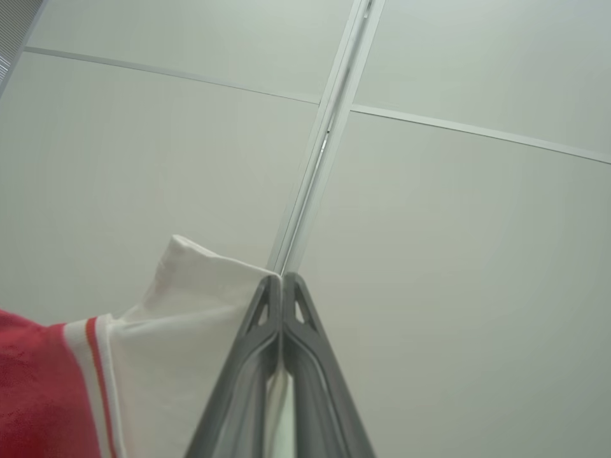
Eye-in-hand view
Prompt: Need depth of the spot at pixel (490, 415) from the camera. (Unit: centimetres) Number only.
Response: 61.1

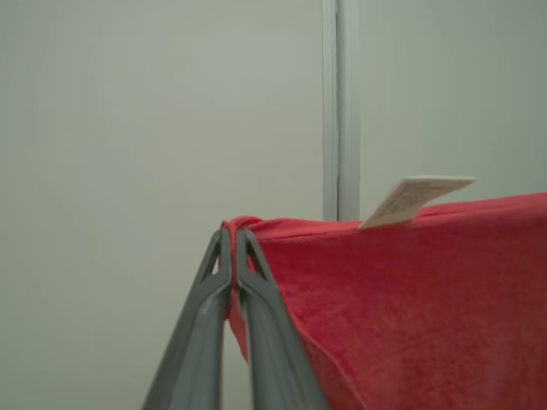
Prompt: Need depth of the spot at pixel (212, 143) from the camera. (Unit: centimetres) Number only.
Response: 47.2

